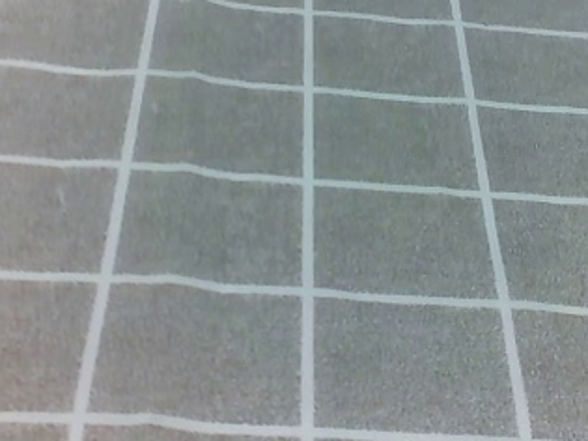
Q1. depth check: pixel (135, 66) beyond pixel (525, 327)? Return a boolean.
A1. True

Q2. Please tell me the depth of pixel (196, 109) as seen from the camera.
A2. 0.322 meters.

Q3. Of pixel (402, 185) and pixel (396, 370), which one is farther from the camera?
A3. Pixel (402, 185).

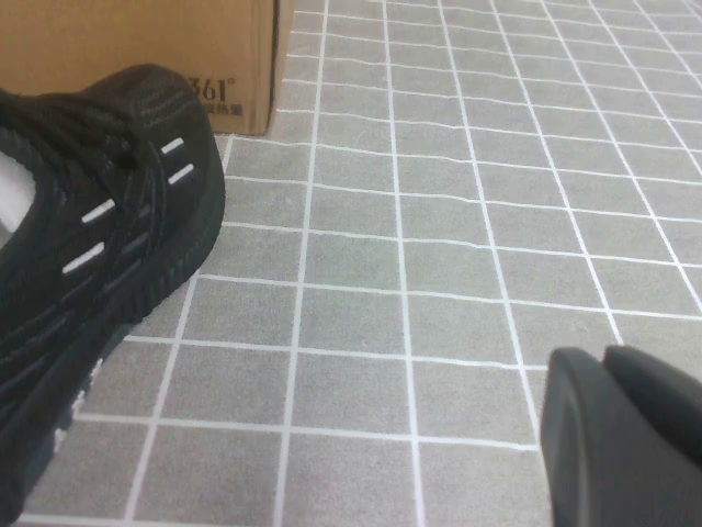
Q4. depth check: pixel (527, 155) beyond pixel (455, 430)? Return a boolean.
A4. True

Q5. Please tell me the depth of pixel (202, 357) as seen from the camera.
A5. 0.204 meters.

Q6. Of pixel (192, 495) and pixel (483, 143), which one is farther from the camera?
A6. Pixel (483, 143).

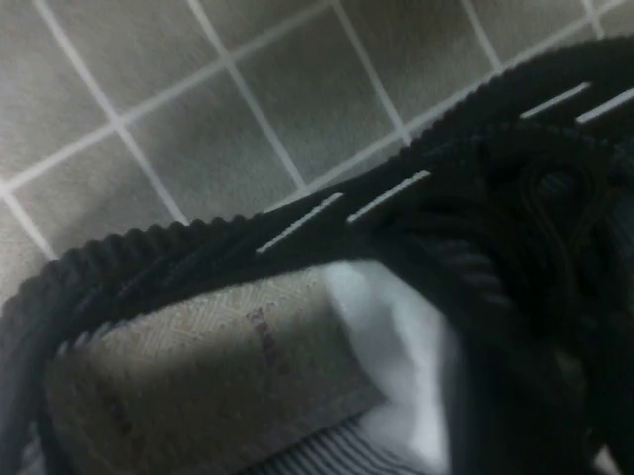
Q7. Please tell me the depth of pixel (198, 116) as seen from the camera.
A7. 0.142 meters.

